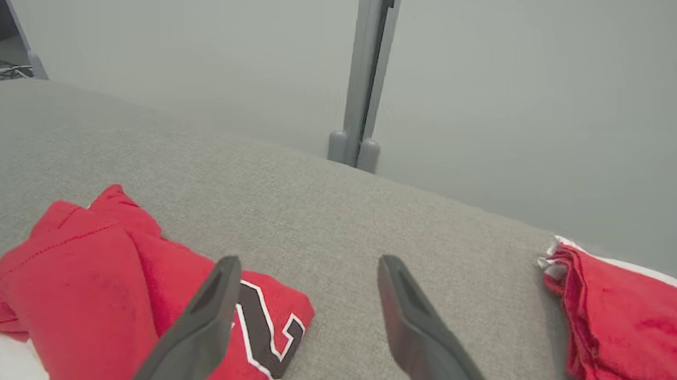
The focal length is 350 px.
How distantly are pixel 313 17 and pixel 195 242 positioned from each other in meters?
0.526

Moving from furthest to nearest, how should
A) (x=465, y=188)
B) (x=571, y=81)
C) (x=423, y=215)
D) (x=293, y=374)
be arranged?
(x=465, y=188) > (x=571, y=81) > (x=423, y=215) > (x=293, y=374)

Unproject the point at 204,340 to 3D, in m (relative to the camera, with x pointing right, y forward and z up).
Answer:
(-0.030, 0.072, -0.033)

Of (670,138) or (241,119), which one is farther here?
(241,119)

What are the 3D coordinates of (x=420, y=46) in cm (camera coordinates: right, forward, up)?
(13.2, 62.3, 23.4)

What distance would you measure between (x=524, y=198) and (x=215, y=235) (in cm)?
59.9

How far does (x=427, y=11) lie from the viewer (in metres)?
0.593

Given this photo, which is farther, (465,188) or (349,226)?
(465,188)

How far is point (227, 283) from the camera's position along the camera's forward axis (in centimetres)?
8.7

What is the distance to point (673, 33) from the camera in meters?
0.492

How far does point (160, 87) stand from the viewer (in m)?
0.889

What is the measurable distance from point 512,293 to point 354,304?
133 millimetres

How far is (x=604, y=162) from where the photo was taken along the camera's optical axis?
0.600 meters

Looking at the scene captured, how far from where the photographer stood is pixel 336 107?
0.739 m

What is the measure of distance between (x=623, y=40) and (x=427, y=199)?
1.233 feet

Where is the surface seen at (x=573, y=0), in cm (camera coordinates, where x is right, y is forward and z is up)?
(31.2, 51.8, 25.2)

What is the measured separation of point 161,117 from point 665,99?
0.699 meters

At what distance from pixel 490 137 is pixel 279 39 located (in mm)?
432

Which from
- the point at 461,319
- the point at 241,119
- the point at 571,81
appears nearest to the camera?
the point at 461,319

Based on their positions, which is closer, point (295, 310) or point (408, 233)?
point (295, 310)

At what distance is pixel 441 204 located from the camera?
385mm

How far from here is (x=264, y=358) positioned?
17.8 cm

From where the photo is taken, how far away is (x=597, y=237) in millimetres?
663
